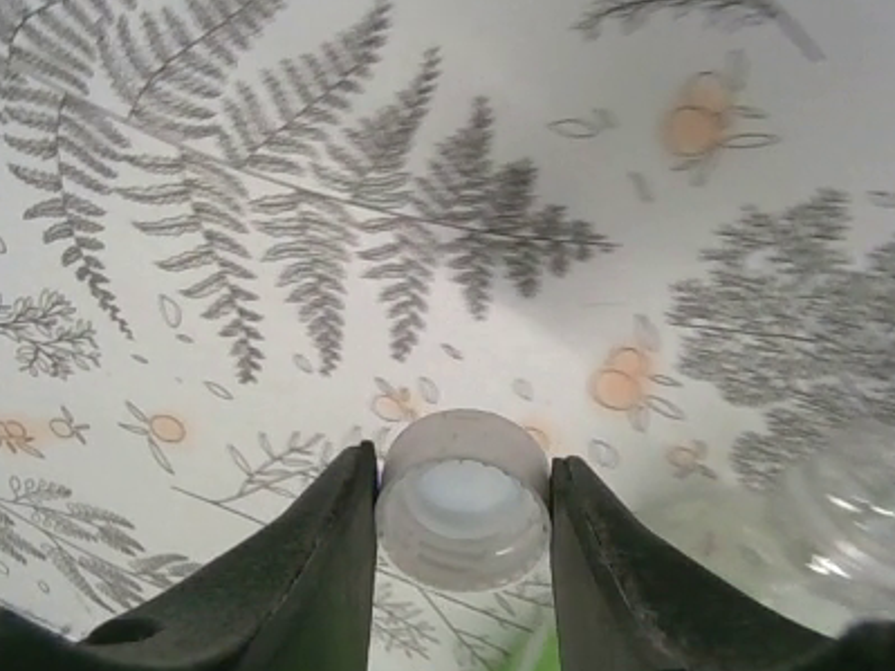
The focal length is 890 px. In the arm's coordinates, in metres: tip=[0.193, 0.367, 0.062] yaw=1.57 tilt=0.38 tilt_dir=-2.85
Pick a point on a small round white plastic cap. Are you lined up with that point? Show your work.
Small round white plastic cap: pixel (463, 521)
Going straight down, the gripper lands at: (465, 468)
Error right in the image ≈ 0.001 m
Error up in the image ≈ -0.005 m
Image right, in the arm's axes = (cos(yaw), sin(yaw)) = (cos(1.57), sin(1.57)) = (0.001, 1.000)
Image up, in the arm's axes = (-sin(yaw), cos(yaw)) = (-1.000, 0.001)
Move = error right · image right + error up · image up = 0.001 · (0.001, 1.000) + (-0.005) · (-1.000, 0.001) = (0.005, 0.001) m
Goal = tip + move = (0.193, 0.367) + (0.005, 0.001) = (0.198, 0.368) m
Length of the move = √(0.005² + 0.001²) = 0.005 m
Lined up (within 0.02 m)? 0.005 < 0.02, so yes
